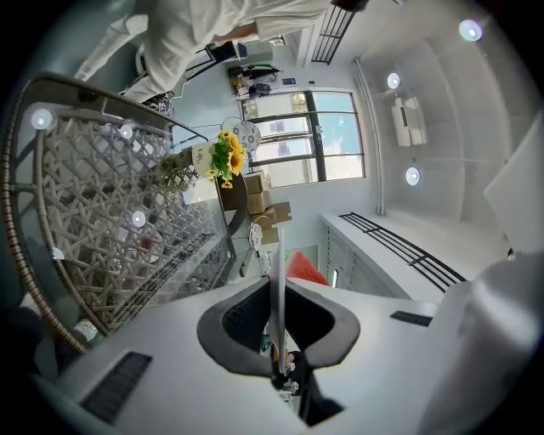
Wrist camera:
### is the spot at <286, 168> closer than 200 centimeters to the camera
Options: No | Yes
No

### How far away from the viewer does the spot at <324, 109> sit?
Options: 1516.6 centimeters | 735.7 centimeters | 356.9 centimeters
356.9 centimeters

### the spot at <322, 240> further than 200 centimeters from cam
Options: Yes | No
Yes

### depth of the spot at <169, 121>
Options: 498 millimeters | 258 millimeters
258 millimeters

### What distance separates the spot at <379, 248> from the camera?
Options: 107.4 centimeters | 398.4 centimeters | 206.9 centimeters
206.9 centimeters

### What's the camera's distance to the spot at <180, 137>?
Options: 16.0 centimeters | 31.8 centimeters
31.8 centimeters

